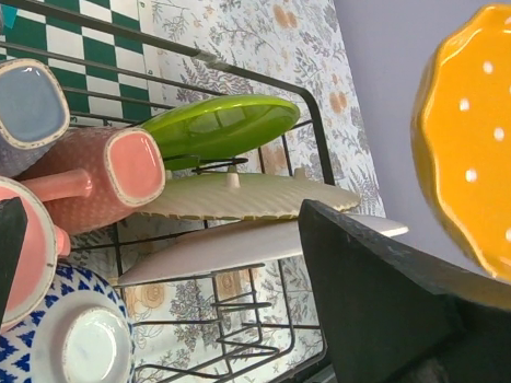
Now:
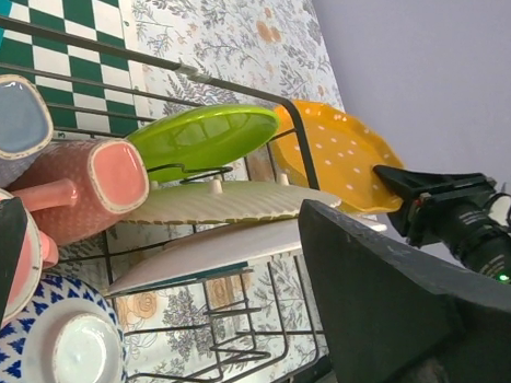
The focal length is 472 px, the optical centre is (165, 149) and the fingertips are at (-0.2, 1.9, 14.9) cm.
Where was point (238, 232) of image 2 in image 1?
[254, 230]
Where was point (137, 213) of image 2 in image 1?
[152, 206]
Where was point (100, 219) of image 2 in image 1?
[114, 211]
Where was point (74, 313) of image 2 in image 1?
[86, 306]
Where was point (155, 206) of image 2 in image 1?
[171, 199]
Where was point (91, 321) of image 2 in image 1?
[102, 315]
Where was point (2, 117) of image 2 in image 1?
[17, 104]
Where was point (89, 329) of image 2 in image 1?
[100, 323]
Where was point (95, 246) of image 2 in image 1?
[105, 234]
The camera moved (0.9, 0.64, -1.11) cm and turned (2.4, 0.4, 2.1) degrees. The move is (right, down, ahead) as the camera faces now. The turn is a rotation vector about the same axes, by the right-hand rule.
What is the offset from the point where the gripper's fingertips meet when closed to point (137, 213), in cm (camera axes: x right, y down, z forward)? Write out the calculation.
Same point in image 1: (152, 206)
Lens distortion: small
With the camera's turn undone = (152, 206) rotated by (-2.4, -0.4, -2.1) degrees = (151, 227)
Disparity in x = 151 − 137 = 14 px
Pixels from centre = 151 − 165 = -14 px
Depth = (focal length × move right − pixels from centre × move ahead) ÷ disparity = (472 × 0.9 − (-14) × (-1.11)) ÷ 14 = (424.8 − 15.54) ÷ 14 = 409.26 ÷ 14 = 29.2 cm
Right of the camera = (x − centre x) × depth ÷ focal length = (137 − 165) × 29.2 ÷ 472 = -1.7 cm
Down from the camera = (y − centre y) × depth ÷ focal length = (213 − 149) × 29.2 ÷ 472 = 4.0 cm
Offset = (right, down, depth) − fingertips = (-1.7, 4.0, 29.2) − (-0.2, 1.9, 14.9) = (-1.5, 2.1, 14.3) cm
If I closed now, would that point be between the fingertips? no
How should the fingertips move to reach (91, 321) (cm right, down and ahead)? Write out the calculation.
Same point in image 1: (102, 315)
Lens distortion: small
With the camera's turn undone = (102, 315) rotated by (-2.4, -0.4, -2.1) degrees = (104, 340)
Disparity in y = 340 − 321 = 19 px
Pixels from centre = 340 − 149 = 191 px
Depth = (focal length × move down − pixels from centre × move ahead) ÷ disparity = (472 × 0.64 − 191 × (-1.11)) ÷ 19 = (302.08 − (-212.01)) ÷ 19 = 514.09 ÷ 19 = 27.1 cm
Right of the camera = (x − centre x) × depth ÷ focal length = (91 − 165) × 27.1 ÷ 472 = -4.2 cm
Down from the camera = (y − centre y) × depth ÷ focal length = (321 − 149) × 27.1 ÷ 472 = 9.9 cm
Offset = (right, down, depth) − fingertips = (-4.2, 9.9, 27.1) − (-0.2, 1.9, 14.9) = (-4.0, 8.0, 12.2) cm
If I closed now, would that point be between the fingertips? no
